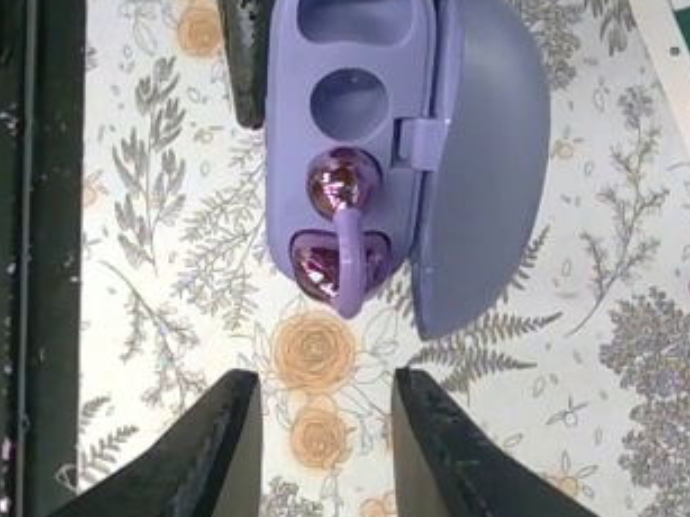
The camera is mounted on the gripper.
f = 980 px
the surface at (378,34) to the surface at (14,349) straight line ... 36.4 centimetres
dist the surface at (439,160) to the surface at (527,515) ... 6.9 centimetres
the surface at (318,203) distance to camera ... 16.9 centimetres
distance from camera to the surface at (439,160) ... 14.7 centimetres
the surface at (378,34)-the surface at (5,315) closer to camera ... the surface at (378,34)
depth of the surface at (14,349) ... 47.1 centimetres
depth to the surface at (527,515) ... 8.9 centimetres
